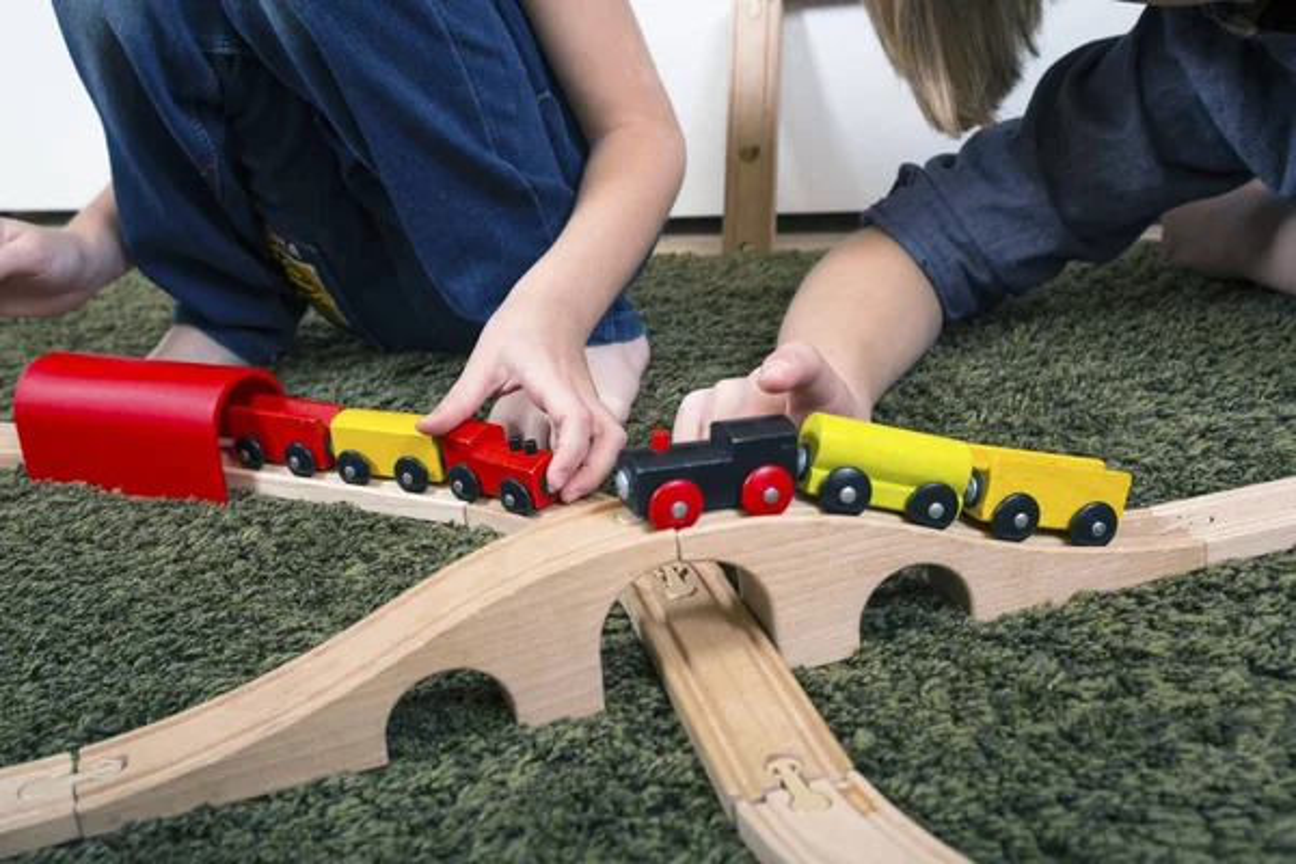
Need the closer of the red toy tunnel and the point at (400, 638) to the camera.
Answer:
the point at (400, 638)
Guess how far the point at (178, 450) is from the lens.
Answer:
81.8 cm
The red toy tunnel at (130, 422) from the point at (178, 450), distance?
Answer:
2.6 cm
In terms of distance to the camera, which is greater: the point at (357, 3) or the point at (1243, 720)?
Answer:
the point at (357, 3)
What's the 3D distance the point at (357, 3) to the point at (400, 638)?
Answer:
33.4 cm
